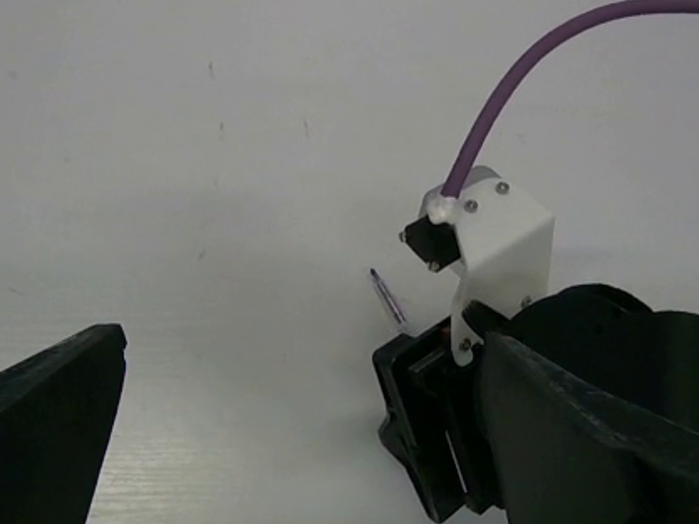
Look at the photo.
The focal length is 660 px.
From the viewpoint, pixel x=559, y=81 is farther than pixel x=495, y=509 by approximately 17 cm.
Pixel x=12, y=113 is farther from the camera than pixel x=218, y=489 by 7 cm.
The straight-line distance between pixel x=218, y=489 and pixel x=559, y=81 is 44 cm.
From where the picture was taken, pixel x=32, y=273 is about 41 cm away.
